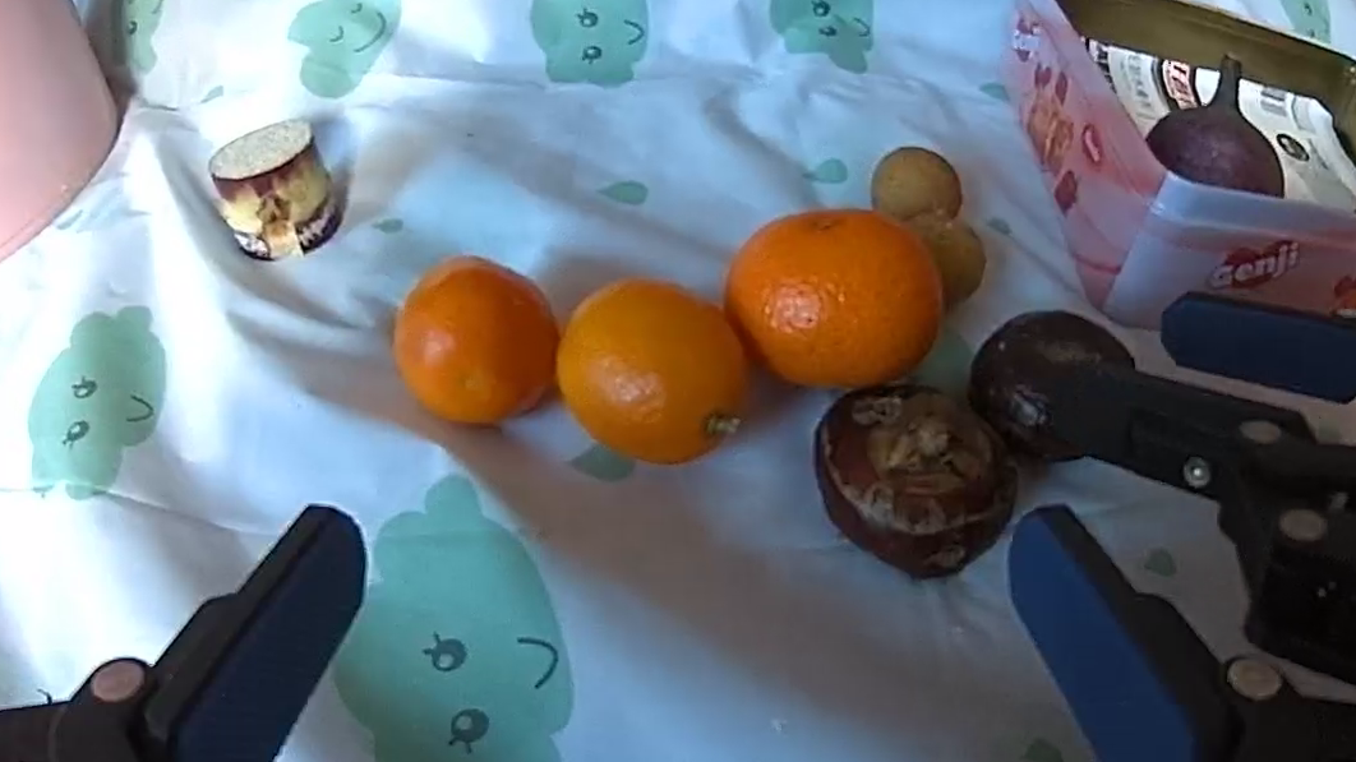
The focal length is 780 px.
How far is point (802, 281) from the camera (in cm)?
15.0
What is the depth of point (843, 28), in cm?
29.0
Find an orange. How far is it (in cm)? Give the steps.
Position in the image: (836, 290)
Edge pixels: (725, 299), (942, 299)
Span in pixels = 942 - 725 = 217 px
Real span ≈ 4.4 cm
Distance = focal length * real span / span in pixels = 780 * 4.4 / 217 = 15.8 cm
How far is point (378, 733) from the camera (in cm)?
11.3
